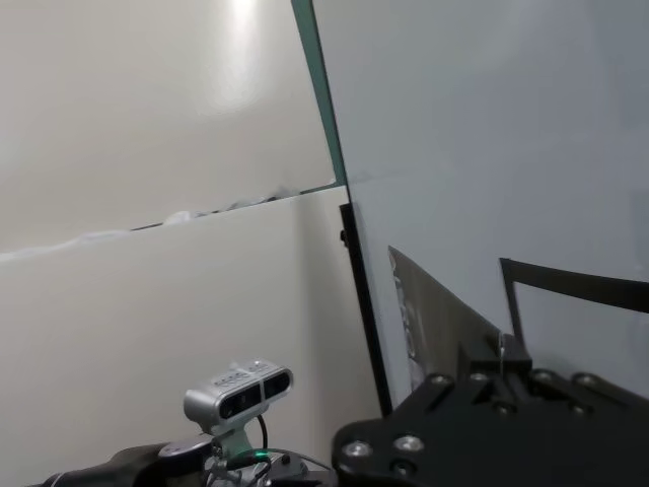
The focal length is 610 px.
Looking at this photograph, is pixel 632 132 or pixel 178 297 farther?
pixel 178 297

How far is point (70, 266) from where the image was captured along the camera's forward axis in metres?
1.118

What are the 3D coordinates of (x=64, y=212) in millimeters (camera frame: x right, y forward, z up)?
(-531, 1221, 77)

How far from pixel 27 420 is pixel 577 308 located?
1059mm

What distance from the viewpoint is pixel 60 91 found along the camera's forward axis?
3.990 feet

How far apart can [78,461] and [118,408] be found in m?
0.120

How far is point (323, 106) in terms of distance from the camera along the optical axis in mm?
1238

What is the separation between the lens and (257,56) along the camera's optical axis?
1.239 meters

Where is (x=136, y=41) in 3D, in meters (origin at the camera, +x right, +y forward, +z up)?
(-0.389, 1.223, 0.416)

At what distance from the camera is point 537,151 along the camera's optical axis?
0.377 metres

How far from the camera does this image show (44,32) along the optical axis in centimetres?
120.9

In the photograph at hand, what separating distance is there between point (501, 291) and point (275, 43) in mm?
925

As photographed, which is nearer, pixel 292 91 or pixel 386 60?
pixel 386 60

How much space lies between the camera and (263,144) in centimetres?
124.2

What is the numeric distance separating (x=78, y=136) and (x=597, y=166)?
1119 millimetres

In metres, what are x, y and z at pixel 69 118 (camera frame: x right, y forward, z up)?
(-0.520, 1.219, 0.263)

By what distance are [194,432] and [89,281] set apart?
0.335 m

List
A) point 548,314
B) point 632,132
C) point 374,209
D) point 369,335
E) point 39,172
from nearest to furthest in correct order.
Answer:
1. point 632,132
2. point 548,314
3. point 374,209
4. point 369,335
5. point 39,172

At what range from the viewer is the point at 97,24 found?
1217 millimetres

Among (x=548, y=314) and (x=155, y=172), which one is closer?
(x=548, y=314)

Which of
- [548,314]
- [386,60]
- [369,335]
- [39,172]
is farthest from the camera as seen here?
[39,172]

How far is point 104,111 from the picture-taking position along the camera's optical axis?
1.223 m

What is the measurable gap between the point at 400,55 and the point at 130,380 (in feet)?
2.673
